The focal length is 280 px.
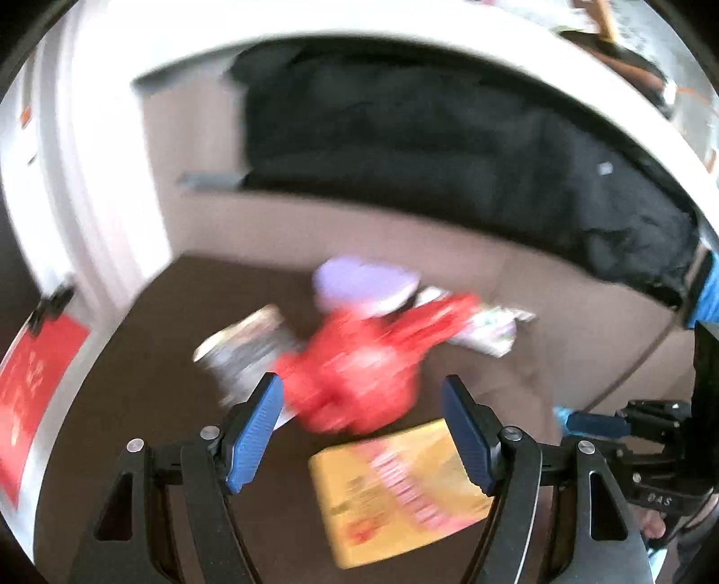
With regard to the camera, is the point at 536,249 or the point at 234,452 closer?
the point at 234,452

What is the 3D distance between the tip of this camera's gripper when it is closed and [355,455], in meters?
0.116

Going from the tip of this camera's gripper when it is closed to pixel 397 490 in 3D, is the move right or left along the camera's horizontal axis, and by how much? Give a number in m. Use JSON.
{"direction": "right", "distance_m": 0.030}

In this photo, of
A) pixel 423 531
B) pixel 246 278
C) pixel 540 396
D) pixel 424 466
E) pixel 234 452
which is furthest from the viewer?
pixel 246 278

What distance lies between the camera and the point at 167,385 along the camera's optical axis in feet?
0.705

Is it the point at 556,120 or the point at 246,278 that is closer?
the point at 556,120

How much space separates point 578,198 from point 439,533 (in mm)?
330

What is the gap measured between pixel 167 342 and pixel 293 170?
23.0 centimetres

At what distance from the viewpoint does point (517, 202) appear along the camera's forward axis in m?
0.222

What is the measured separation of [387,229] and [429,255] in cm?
5.9

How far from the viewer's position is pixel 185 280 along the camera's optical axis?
0.320m

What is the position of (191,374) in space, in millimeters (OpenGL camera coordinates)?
(-167, -71, -229)

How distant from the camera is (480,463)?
0.232 feet

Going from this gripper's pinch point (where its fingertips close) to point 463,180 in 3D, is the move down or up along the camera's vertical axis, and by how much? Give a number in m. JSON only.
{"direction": "up", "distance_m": 0.149}

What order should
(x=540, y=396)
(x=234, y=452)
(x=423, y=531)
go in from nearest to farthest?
(x=234, y=452) → (x=423, y=531) → (x=540, y=396)

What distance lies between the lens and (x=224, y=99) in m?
0.213

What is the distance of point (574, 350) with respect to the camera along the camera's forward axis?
0.359 m

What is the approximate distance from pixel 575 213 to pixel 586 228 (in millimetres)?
23

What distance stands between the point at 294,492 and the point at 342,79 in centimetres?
34.6

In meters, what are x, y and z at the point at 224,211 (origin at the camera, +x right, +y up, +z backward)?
(-0.179, 0.121, -0.318)

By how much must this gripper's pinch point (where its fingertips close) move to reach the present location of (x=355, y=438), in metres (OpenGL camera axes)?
(-0.004, -0.081, -0.086)

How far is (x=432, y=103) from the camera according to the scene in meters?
0.187

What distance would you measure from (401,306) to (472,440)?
0.261 meters

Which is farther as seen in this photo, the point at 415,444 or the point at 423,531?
the point at 415,444

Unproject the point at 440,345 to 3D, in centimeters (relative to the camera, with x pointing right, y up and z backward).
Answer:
(9.1, -4.9, -30.5)

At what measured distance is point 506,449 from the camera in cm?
6.9

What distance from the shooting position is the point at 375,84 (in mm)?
185
